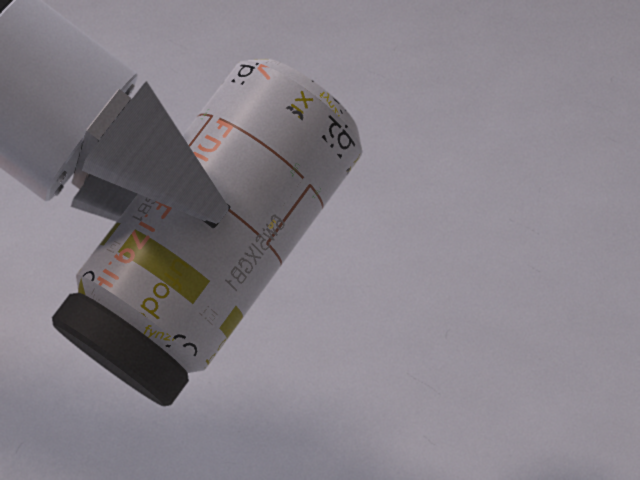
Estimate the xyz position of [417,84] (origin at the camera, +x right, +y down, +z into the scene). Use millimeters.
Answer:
(71, -113, 1097)

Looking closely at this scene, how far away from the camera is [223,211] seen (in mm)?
541

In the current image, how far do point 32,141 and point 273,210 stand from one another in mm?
91

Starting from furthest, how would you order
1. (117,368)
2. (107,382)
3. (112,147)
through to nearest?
(107,382) → (117,368) → (112,147)

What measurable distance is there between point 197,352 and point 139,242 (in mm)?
45

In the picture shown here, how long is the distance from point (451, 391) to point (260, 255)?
0.257 meters

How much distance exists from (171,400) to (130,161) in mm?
96

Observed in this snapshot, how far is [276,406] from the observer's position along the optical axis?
2.578 feet

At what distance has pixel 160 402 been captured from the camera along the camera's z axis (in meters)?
0.560

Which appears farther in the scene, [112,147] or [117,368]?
[117,368]

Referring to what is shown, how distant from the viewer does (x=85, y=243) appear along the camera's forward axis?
934 mm

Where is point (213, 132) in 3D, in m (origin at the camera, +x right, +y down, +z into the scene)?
(-0.040, -0.040, 0.563)

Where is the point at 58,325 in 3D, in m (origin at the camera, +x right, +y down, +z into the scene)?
(-0.096, 0.031, 0.554)

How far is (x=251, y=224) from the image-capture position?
0.554 metres

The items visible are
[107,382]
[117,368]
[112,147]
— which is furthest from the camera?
[107,382]

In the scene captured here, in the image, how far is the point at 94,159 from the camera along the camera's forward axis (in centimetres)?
51.2

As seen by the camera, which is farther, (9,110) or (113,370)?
(113,370)

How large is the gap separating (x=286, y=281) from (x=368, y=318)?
63mm

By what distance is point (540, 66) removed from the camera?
111.2cm

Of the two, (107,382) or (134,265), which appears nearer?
(134,265)

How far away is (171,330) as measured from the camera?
54.4 cm

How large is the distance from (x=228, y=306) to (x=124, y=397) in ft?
0.850

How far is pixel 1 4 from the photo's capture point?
551mm
